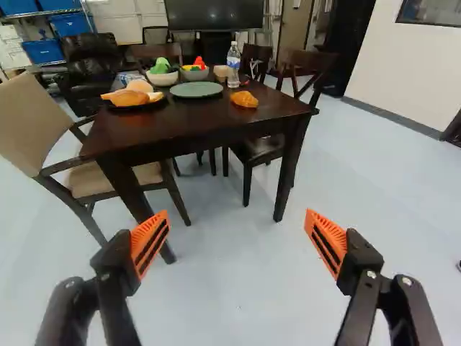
Looking at this image, is the croissant too wide for a gripper whose fingers open to 3.7in?
Options: Yes | No
No
Relative to the croissant at [244, 99], where is the empty green plate at [196, 90] along the camera's left/right, up/down and forward/back axes?
Options: left 9.0in, down 4.9in and forward 6.8in | right 9.0in, down 4.9in and forward 6.8in | right 9.0in, up 4.9in and forward 6.8in | left 9.0in, up 4.9in and forward 6.8in
left 9.0in, up 4.9in and forward 6.8in
